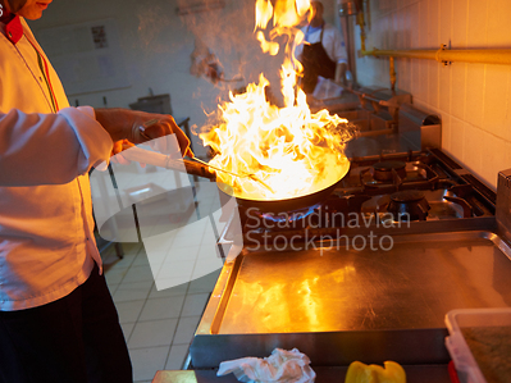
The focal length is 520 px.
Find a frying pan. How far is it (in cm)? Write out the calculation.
Pixel: (227, 190)
Edges: (124, 156), (316, 203)
Size in pixels = sqrt((316 - 124)^2 + (203 - 156)^2) = 198 px
Actual size ≈ 44.0 cm
Depth = focal length * actual size / size in pixels = 520 * 44.0 / 198 = 115.6 cm
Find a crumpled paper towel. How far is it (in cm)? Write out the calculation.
Pixel: (273, 370)
Edges: (219, 368), (314, 372)
Size in pixels = sqrt((314 - 219)^2 + (372 - 368)^2) = 95 px
Actual size ≈ 14.8 cm
Depth = focal length * actual size / size in pixels = 520 * 14.8 / 95 = 81.0 cm
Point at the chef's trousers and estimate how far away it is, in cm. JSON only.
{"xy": [59, 358], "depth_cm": 108.5}
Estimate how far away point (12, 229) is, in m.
1.001
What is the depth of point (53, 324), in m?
1.075
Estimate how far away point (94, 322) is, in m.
1.256
